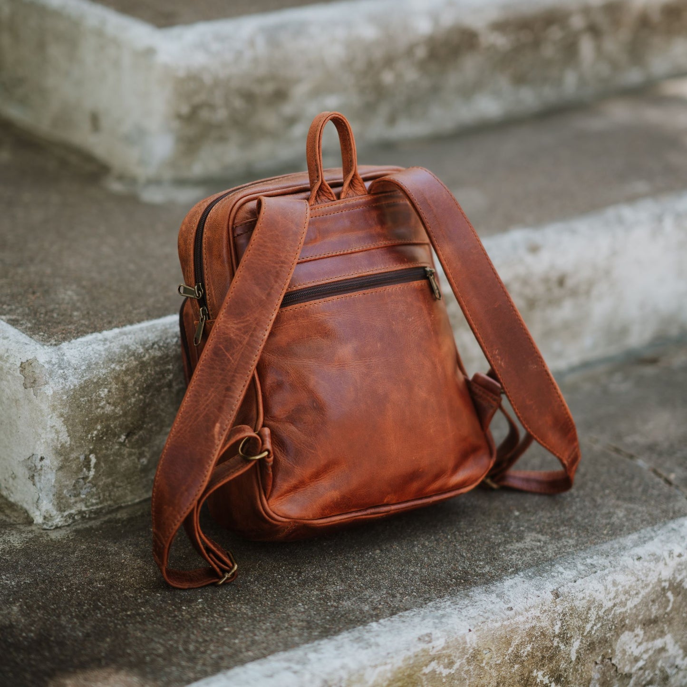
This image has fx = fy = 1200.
<question>How far off is the zipper at [199, 265] from whoever took this picture?</question>
<answer>46.3 inches</answer>
<question>Width across the top handle loop at [346, 159], please.</question>
<answer>1.9 inches</answer>
<question>Measure the top handle loop at [346, 159] for me, longest side.</question>
<answer>3.4 inches</answer>
<question>For a two-finger grasp, how wide is the leather shoulder strap at [223, 392]?</question>
<answer>2.0 inches</answer>
